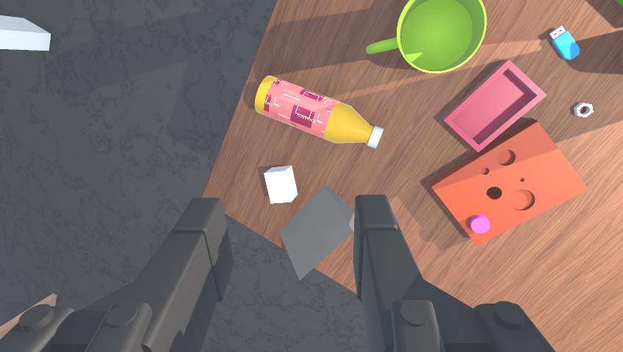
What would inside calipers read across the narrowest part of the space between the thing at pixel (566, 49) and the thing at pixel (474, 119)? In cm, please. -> approximately 4 centimeters
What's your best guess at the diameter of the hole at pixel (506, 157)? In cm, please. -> approximately 2 centimeters
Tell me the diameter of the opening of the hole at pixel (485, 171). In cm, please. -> approximately 1 centimeter
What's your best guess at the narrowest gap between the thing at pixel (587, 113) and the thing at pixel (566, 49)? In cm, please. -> approximately 6 centimeters
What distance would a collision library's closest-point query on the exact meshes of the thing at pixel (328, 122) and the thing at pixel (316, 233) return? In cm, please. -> approximately 8 centimeters
